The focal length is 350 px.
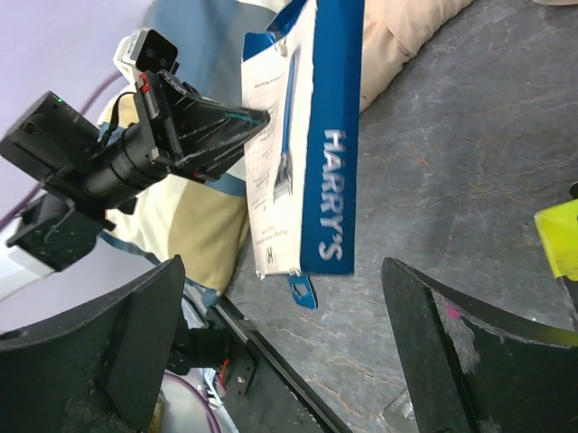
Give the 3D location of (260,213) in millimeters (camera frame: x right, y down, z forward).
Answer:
(-20, -3, 268)

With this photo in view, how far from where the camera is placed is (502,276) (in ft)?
0.954

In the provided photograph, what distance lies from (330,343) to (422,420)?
0.327 m

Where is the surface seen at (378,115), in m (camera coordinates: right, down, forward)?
(0.117, -0.131, 0.452)

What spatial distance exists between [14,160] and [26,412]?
33.2 cm

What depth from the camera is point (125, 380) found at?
9.5cm

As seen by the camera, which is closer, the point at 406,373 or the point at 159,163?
the point at 406,373

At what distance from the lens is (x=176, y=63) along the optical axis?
374 millimetres

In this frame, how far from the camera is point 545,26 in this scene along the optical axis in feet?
1.028

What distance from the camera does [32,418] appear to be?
0.063 meters

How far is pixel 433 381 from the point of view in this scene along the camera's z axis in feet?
0.326

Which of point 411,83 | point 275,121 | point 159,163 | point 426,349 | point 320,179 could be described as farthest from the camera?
point 411,83

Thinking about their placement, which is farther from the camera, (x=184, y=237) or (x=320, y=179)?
(x=184, y=237)

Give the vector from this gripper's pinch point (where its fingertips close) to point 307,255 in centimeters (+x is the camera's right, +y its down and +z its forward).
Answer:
(1.3, 0.0, 4.3)

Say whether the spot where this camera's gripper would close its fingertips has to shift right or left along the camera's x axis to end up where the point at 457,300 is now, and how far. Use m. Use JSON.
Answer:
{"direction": "right", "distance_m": 0.048}

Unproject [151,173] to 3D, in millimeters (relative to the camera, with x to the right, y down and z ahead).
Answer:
(-131, -42, 339)

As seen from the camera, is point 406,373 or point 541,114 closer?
point 406,373

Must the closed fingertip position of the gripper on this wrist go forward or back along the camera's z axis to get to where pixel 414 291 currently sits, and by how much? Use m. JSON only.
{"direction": "back", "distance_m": 0.037}

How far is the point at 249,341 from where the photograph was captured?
549 mm

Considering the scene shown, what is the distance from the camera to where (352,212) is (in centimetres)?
20.2

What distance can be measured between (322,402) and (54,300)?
61.5cm

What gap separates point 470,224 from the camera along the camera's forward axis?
1.059 feet

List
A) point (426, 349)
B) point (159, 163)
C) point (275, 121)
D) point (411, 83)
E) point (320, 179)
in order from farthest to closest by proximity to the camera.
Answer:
point (411, 83)
point (159, 163)
point (275, 121)
point (320, 179)
point (426, 349)

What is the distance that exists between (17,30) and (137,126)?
489 millimetres

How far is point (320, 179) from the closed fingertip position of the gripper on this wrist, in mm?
70

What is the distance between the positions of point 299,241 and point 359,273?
23.8 centimetres

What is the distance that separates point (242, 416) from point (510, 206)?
454 mm
